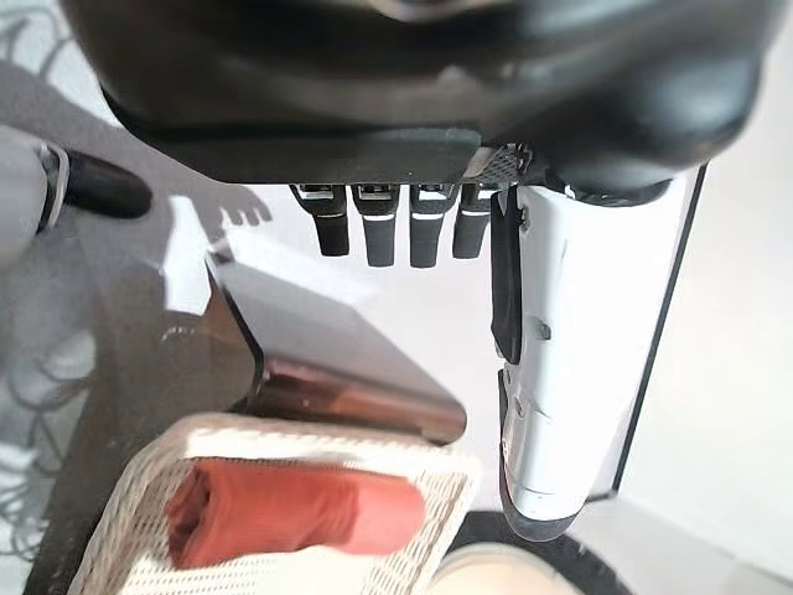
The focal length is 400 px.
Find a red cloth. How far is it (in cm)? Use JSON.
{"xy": [291, 513], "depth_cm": 30.7}
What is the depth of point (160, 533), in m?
0.281
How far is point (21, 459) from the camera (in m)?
0.495
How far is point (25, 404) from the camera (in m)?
0.496
